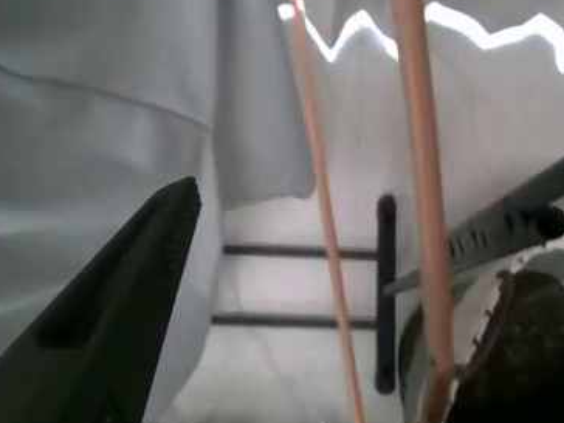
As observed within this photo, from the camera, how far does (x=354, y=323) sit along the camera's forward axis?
3.414 feet

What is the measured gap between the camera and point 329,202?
107.4cm

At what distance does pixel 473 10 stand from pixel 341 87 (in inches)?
13.75

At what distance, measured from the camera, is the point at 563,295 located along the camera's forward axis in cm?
89.7

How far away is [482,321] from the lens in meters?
0.571

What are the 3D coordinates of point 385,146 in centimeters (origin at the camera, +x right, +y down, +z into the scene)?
(23.6, -14.8, 110.9)

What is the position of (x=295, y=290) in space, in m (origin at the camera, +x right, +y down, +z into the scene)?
(0.032, 0.166, 1.060)

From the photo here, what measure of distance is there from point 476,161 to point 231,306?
634 millimetres

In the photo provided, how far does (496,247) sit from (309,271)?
695mm

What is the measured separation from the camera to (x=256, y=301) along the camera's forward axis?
106.1 centimetres

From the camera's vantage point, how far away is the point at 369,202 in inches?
42.68

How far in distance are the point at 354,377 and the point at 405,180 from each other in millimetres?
433

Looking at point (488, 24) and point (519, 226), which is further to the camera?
point (488, 24)

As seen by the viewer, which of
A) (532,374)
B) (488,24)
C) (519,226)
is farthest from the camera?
(488,24)

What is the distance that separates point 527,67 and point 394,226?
1.785 ft

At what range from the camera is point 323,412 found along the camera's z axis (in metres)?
1.006

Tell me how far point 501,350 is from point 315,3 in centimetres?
84.6

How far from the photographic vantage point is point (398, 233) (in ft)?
3.475

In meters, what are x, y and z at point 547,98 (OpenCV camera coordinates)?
(0.651, -0.278, 1.136)

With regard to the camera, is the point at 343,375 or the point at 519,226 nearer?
the point at 519,226

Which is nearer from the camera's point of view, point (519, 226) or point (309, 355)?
point (519, 226)

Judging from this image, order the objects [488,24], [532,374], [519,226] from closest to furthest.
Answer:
[519,226] < [532,374] < [488,24]

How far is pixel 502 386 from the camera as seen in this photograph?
961 mm
